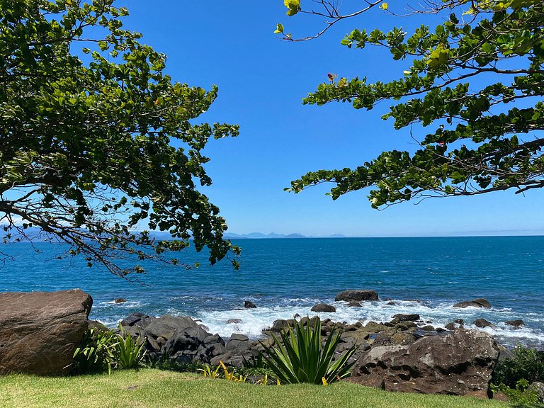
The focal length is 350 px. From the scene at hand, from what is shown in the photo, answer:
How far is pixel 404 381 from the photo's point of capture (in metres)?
9.04

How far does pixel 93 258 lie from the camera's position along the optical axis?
989 centimetres

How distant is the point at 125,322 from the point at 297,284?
28.2 meters

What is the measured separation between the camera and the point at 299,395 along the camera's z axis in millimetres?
6805

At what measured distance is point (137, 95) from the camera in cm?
557

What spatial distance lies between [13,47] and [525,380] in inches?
483

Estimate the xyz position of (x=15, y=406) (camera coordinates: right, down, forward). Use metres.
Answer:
(-4.28, 3.38, 5.81)

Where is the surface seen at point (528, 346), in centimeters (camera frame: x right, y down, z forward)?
(1464, 816, 1988)

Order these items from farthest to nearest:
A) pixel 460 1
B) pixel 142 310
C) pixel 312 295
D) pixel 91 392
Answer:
pixel 312 295 → pixel 142 310 → pixel 91 392 → pixel 460 1

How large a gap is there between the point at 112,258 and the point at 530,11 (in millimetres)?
8965

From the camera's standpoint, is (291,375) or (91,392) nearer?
(91,392)

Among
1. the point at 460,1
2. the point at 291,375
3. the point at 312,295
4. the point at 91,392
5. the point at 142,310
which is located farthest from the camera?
the point at 312,295

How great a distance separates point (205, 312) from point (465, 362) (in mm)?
24565

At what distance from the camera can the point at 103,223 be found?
8906 millimetres

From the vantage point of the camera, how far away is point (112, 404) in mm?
5961

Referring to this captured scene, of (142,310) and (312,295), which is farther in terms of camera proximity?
(312,295)

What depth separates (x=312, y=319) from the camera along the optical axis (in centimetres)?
2455

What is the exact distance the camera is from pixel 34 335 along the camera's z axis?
7.75 m

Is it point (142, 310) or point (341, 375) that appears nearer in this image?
point (341, 375)

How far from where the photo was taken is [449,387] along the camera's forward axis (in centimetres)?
863

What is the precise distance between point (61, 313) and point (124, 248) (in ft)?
6.37

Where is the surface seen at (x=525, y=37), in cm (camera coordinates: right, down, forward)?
(177, -116, 242)

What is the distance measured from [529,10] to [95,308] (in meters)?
35.6
